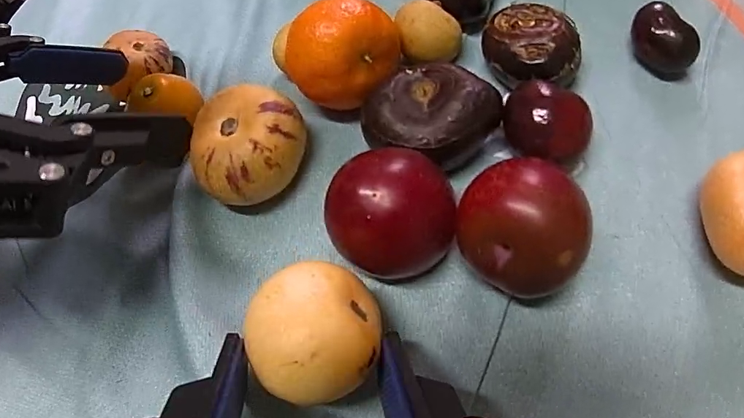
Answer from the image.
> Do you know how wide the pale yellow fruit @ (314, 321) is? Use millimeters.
36
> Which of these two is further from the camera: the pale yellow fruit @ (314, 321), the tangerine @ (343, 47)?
tangerine
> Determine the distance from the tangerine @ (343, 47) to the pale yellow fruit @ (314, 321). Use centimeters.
9.5
